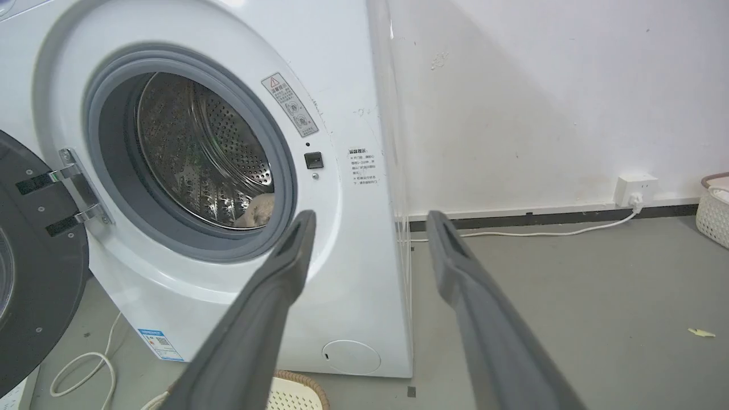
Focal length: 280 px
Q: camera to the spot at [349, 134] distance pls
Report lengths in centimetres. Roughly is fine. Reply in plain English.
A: That's 32 cm.
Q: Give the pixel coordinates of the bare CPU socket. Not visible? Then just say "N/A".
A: N/A
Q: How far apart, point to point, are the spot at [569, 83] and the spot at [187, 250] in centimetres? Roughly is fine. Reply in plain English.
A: roughly 98 cm
